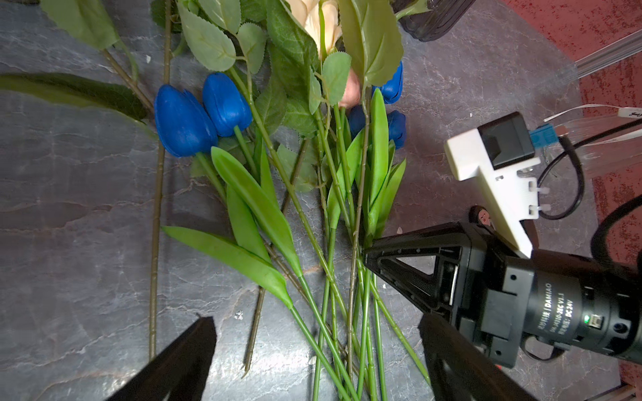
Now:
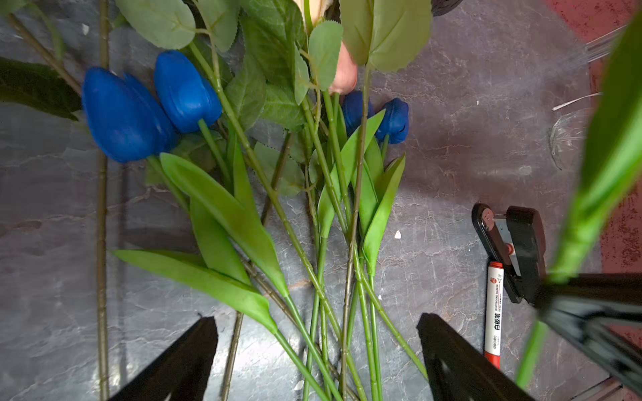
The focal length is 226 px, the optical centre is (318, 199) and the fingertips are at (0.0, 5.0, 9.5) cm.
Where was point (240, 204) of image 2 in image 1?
[266, 194]
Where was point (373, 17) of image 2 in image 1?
[363, 44]
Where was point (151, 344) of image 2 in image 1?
[190, 311]
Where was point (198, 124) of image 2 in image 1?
[234, 129]
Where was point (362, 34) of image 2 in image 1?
[358, 58]
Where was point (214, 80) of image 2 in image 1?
[248, 95]
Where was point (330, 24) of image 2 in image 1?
[340, 53]
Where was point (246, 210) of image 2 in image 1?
[270, 200]
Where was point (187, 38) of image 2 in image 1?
[230, 63]
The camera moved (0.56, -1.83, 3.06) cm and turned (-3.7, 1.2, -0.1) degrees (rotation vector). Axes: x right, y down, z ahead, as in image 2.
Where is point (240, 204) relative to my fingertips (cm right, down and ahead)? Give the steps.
In image 1: (266, 194)
Lens distortion: small
With the camera's turn undone = (266, 194) rotated by (3.7, -1.2, 0.1) degrees = (261, 179)
Shift in y = 179 - 204 = -25 px
Pixels from centre = 179 - 199 = -20 px
Depth = (focal length * move down - pixels from centre * move ahead) / shift = (226 * (-1.83) - (-20) * 3.06) / (-25) = (-413.58 - (-61.2)) / (-25) = -352.38 / (-25) = 14.1 cm
Right of the camera = (x - centre x) * depth / focal length = (240 - 318) * 14.1 / 226 = -4.9 cm
Down from the camera = (y - centre y) * depth / focal length = (204 - 199) * 14.1 / 226 = 0.3 cm
From the fingertips = (right, down, depth) - fingertips = (-4.9, 0.3, 14.1) - (0.0, 5.0, 9.5) = (-4.9, -4.7, 4.6) cm
If I closed now, would that point be between the fingertips? no
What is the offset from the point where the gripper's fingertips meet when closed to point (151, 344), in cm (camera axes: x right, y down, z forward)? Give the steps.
In image 1: (190, 311)
Lens distortion: small
With the camera's turn undone = (190, 311) rotated by (3.7, -1.2, 0.1) degrees = (187, 294)
Shift in y = 294 - 344 = -50 px
Pixels from centre = 294 - 199 = 95 px
Depth = (focal length * move down - pixels from centre * move ahead) / shift = (226 * (-1.83) - 95 * 3.06) / (-50) = (-413.58 - 290.7) / (-50) = -704.28 / (-50) = 14.1 cm
Right of the camera ~ -10.5 cm
Down from the camera ~ 8.5 cm
From the fingertips = (right, down, depth) - fingertips = (-10.5, 8.5, 14.1) - (0.0, 5.0, 9.5) = (-10.5, 3.5, 4.6) cm
If I closed now, would that point be between the fingertips? no
